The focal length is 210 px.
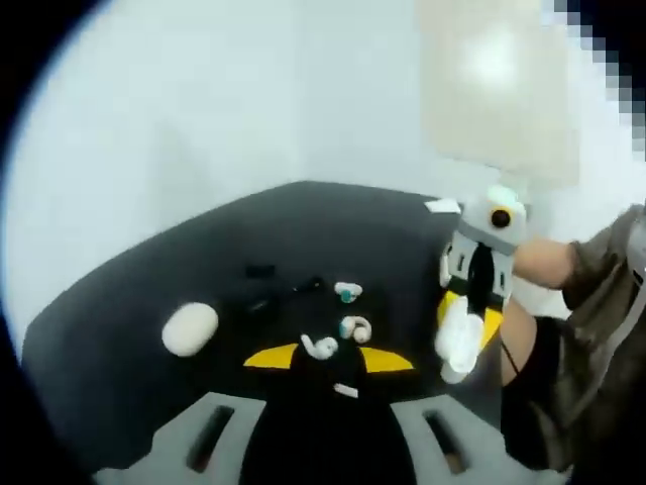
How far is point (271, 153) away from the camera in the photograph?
0.681 meters

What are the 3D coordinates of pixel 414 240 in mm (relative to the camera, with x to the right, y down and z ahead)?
(142, -14, 339)

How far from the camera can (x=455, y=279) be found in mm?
178

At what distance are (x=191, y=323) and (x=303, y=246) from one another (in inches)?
8.12

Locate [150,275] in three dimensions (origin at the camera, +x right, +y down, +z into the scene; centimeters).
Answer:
(-28.3, 4.1, 24.9)

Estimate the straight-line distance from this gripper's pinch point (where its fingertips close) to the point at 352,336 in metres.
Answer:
0.058

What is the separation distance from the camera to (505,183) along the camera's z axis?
496 millimetres

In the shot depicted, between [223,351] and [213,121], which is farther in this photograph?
[213,121]

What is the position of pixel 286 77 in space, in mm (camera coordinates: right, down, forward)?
(-161, -639, 592)

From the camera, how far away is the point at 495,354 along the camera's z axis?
133mm

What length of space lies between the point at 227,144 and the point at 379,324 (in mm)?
620

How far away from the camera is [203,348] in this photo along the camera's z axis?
15.3 cm

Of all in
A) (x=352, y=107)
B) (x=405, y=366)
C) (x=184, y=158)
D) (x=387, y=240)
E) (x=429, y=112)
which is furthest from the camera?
(x=352, y=107)

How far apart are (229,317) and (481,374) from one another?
0.782 feet

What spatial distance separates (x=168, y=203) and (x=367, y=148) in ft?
2.152

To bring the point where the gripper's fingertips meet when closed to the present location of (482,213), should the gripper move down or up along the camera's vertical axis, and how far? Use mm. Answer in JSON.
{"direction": "up", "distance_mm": 87}

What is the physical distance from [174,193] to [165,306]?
38.4 cm

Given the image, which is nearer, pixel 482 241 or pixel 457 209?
pixel 482 241

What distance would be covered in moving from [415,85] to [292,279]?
70.3cm

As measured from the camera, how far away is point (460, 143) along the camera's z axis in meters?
0.526

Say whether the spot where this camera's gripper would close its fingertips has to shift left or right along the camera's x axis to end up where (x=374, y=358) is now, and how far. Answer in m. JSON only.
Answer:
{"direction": "right", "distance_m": 0.024}

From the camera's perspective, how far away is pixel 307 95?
675 mm

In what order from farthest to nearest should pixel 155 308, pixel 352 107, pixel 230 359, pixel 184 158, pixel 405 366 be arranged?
pixel 352 107
pixel 184 158
pixel 155 308
pixel 230 359
pixel 405 366

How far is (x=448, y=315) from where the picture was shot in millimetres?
132

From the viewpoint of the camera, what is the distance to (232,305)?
0.681 feet

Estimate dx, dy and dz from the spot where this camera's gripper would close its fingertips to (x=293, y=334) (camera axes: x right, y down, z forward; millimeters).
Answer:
(-29, 25, 52)

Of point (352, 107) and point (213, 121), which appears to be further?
point (352, 107)
